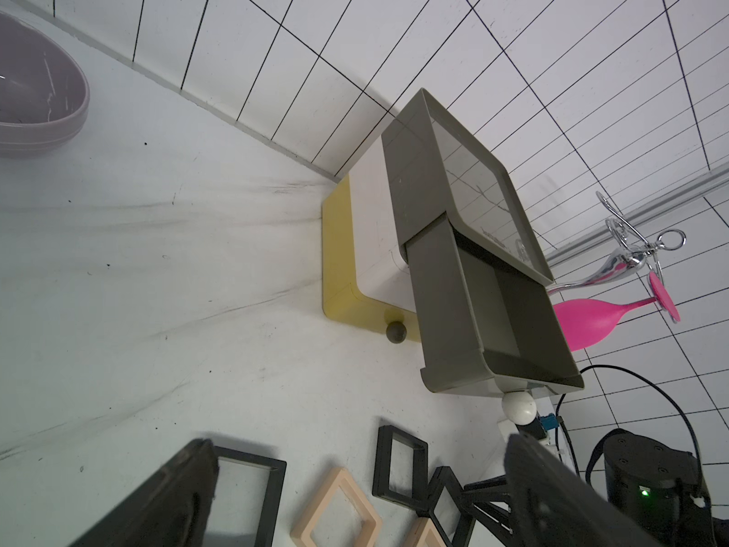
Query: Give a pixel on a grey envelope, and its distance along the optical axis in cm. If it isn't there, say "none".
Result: none
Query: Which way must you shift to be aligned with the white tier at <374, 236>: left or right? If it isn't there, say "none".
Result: Right.
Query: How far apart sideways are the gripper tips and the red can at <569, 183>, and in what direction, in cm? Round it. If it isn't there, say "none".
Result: none
